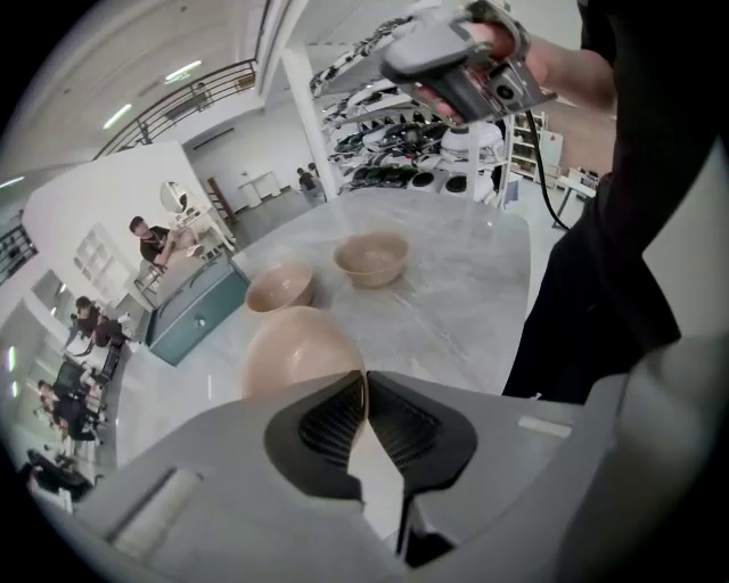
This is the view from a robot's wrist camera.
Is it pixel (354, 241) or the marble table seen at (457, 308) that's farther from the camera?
pixel (354, 241)

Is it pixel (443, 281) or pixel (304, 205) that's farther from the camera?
pixel (304, 205)

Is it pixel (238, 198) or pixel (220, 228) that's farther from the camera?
pixel (238, 198)

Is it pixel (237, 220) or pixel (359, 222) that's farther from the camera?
pixel (237, 220)

